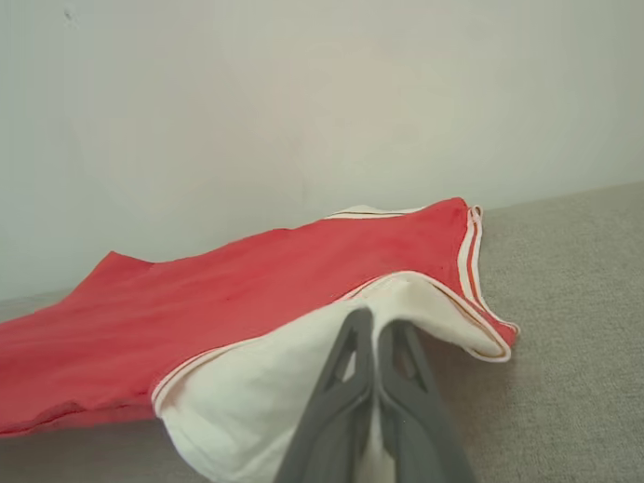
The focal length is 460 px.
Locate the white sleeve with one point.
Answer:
(252, 405)

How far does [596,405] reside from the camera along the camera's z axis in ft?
0.61

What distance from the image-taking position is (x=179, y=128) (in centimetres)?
58.2

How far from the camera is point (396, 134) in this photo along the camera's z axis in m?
0.53

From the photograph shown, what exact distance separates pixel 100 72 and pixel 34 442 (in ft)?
1.39

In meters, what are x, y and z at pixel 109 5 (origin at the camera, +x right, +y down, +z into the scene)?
(-0.215, -0.240, 0.540)

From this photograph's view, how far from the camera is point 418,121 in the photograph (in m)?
0.52

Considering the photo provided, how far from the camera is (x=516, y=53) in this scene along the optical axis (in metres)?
0.47

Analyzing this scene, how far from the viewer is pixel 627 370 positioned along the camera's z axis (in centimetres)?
19.5

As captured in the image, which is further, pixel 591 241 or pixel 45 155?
pixel 45 155

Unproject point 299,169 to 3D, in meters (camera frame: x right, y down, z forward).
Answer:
(-0.024, -0.084, 0.573)

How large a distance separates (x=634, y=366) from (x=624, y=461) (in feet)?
0.18

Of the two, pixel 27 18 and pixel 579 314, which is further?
pixel 27 18

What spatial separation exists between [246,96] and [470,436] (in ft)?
1.50

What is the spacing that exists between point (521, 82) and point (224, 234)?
400 mm

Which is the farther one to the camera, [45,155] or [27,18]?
[45,155]

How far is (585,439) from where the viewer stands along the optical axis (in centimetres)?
17.3

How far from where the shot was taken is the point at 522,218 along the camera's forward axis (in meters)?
0.36
